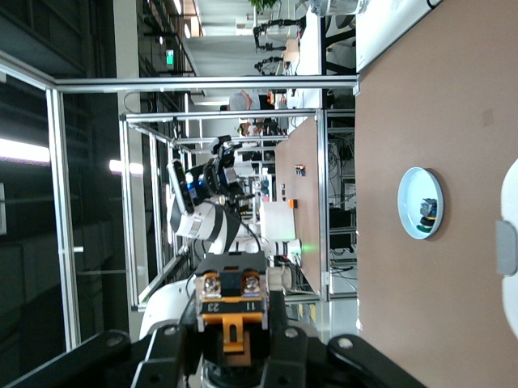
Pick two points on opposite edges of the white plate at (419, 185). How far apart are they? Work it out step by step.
True size ≈ 17.8 cm
Edge pixels: (420, 168), (420, 238)
Size in the image = 238 − 168 = 70 px
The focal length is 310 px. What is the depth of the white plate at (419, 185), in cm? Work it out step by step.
Distance from the camera = focal length × true size ÷ size in the image = 310 × 17.8 ÷ 70 = 78.8 cm
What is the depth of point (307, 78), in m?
1.233
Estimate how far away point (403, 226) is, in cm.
90.7
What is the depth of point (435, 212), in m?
0.730
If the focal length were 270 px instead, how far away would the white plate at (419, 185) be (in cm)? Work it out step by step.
Distance from the camera = focal length × true size ÷ size in the image = 270 × 17.8 ÷ 70 = 68.7 cm
